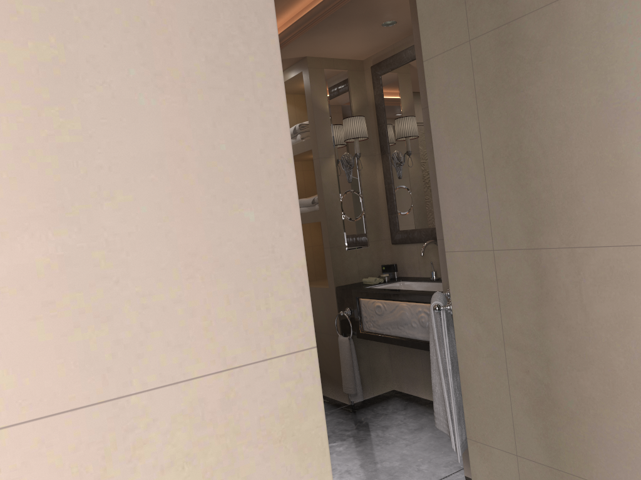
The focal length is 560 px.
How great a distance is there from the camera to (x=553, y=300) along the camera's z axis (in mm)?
1523

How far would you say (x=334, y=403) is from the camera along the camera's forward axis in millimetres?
4042

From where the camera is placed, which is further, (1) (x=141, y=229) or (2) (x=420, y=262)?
(2) (x=420, y=262)

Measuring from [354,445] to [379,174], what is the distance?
1.95m

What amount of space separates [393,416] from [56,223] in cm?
342

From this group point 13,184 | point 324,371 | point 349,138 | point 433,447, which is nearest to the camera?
point 13,184

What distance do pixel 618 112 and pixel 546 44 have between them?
0.28 m

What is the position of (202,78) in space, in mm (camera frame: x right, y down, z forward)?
(-123, -169, 579)

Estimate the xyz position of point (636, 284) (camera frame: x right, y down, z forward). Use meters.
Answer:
(0.75, 0.11, 1.33)

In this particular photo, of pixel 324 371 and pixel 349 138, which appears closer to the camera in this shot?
pixel 349 138

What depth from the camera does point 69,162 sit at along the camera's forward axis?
0.51 metres

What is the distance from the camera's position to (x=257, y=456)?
59 cm

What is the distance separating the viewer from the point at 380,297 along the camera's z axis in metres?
3.44

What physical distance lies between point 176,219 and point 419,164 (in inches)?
132

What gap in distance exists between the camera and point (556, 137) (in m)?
1.46

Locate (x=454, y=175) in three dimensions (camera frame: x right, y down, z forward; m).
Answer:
(0.43, -0.21, 1.77)

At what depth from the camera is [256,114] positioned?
2.00ft

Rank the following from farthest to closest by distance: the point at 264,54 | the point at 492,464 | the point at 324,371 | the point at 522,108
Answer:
the point at 324,371
the point at 492,464
the point at 522,108
the point at 264,54

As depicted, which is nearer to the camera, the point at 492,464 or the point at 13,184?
the point at 13,184

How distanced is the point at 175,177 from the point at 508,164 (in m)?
1.25

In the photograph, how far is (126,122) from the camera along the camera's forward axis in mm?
536

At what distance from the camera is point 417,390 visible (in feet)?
13.0

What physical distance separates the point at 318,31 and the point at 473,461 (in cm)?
263
